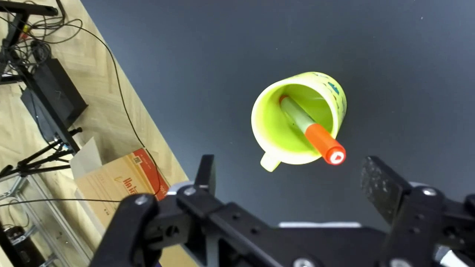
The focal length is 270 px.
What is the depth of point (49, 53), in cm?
163.1
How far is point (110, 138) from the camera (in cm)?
166.4
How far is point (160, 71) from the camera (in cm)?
43.5
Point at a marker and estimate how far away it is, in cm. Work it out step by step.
Position in the image: (313, 130)
Endpoints: (305, 136), (318, 123)
Size in the image = √((318 - 305)² + (136 - 123)²) = 18 px
Real size ≈ 1.8 cm
Depth = focal length · real size / size in the image = 270 · 1.8 / 18 = 27.0 cm
